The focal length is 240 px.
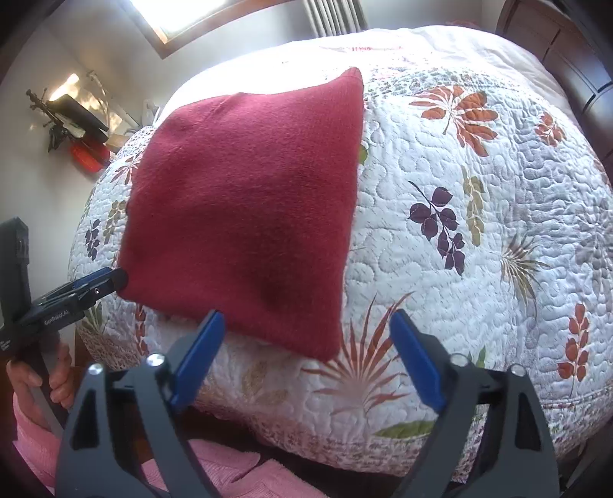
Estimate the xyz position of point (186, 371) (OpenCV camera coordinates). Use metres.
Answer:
(-0.047, 0.046, 0.073)

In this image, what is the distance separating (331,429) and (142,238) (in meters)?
0.23

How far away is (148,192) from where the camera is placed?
0.17 m

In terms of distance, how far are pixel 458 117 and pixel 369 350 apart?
37.6cm

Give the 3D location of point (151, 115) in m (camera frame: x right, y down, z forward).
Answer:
(-1.619, -1.405, 1.725)

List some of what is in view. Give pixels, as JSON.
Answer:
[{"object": "dark red fleece garment", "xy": [245, 207]}, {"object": "floral quilt", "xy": [479, 268]}, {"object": "red box", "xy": [90, 157]}]

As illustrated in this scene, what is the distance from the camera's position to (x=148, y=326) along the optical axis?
0.22 m

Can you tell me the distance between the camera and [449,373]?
0.07 meters

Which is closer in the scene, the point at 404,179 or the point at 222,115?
the point at 222,115

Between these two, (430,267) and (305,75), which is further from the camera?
(305,75)

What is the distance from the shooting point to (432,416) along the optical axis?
0.14 meters

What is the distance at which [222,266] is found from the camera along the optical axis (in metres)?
0.16

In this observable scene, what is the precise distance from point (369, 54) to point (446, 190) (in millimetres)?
880

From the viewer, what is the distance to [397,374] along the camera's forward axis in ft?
0.48

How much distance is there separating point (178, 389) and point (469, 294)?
231 mm

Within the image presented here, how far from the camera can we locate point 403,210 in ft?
0.66

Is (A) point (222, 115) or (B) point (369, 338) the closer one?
(B) point (369, 338)

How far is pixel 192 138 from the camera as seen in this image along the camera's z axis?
7.12 inches
